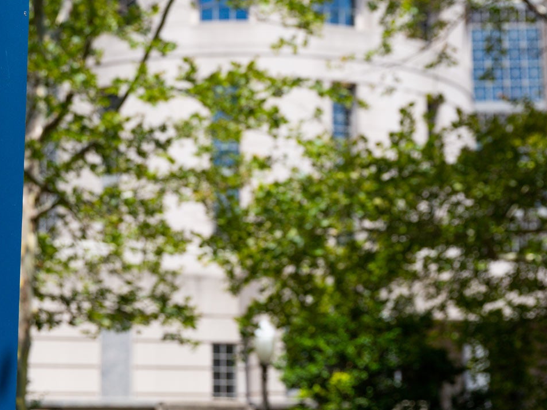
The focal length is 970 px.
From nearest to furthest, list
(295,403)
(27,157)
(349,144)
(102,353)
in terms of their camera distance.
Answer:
(27,157) → (349,144) → (295,403) → (102,353)

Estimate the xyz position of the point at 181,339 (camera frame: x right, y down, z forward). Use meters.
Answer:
(-1.60, 2.35, 16.94)

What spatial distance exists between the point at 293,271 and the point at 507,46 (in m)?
23.5

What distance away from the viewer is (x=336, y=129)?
30382mm

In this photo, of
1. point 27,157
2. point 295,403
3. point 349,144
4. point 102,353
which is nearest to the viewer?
point 27,157

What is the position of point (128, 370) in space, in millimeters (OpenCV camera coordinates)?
(-4234, 4825, 28379)

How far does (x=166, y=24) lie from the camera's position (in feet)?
99.3

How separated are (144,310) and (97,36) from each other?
17.9 feet

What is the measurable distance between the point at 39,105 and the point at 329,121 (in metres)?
16.7

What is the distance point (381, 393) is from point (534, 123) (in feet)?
19.7

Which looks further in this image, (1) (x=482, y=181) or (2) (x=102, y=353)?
(2) (x=102, y=353)

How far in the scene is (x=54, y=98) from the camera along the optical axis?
14119 millimetres

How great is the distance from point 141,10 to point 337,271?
5380 mm

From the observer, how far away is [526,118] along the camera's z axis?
675 inches

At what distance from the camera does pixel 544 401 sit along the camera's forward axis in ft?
53.6

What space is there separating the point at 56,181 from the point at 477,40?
90.8ft

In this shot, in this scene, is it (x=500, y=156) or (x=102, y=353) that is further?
(x=102, y=353)

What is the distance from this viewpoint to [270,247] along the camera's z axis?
15487 mm

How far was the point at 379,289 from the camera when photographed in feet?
56.3

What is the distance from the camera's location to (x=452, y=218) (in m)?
15.2

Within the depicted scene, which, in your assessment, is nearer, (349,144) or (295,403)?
(349,144)

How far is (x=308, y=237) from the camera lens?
1567 cm

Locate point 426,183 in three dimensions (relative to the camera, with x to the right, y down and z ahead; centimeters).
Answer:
(234, -33, 1509)
